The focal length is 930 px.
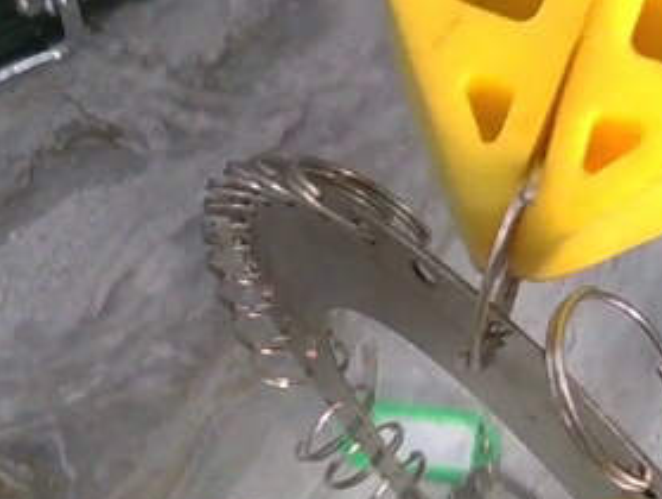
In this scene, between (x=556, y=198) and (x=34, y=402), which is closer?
(x=556, y=198)

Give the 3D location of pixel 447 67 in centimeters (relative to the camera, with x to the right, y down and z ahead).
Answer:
(1.2, -1.8, 9.2)

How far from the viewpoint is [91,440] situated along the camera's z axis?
304 mm

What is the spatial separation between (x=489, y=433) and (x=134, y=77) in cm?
23.8

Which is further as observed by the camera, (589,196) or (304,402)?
(304,402)

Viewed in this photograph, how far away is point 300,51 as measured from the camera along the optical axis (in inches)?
16.53

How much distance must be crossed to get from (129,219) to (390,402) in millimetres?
133

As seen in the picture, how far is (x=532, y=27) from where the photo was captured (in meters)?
0.089

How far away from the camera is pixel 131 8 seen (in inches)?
18.08

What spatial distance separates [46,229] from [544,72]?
30.9cm

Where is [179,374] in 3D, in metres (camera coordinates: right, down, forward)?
(-0.050, 0.041, 0.316)

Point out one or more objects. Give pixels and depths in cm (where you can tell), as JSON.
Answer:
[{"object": "keyring", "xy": [347, 305]}, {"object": "keys", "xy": [433, 450], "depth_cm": 28.2}]

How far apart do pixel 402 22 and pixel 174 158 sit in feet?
0.988

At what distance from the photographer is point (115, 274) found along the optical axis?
0.349m

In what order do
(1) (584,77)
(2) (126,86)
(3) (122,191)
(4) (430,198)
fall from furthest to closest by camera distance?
(2) (126,86) > (3) (122,191) > (4) (430,198) > (1) (584,77)

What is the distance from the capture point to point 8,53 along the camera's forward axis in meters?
0.425

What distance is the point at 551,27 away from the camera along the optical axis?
0.089 m

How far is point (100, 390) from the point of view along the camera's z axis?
12.45 inches
